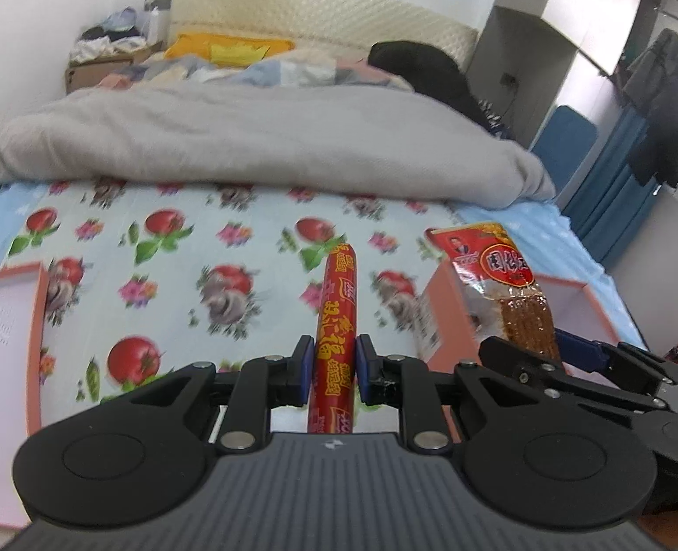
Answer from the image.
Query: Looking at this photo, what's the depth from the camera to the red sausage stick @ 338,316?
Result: It's 16.2 centimeters away.
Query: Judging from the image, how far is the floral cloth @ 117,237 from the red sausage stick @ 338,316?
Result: approx 45.1 centimeters
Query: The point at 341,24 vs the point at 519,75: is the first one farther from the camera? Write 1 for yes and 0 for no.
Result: 0
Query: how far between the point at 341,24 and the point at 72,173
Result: Around 164.7 centimeters, point to point.
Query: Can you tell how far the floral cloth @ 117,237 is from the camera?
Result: Looks like 43.3 centimeters.
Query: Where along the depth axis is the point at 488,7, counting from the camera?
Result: The depth is 141.0 centimeters.
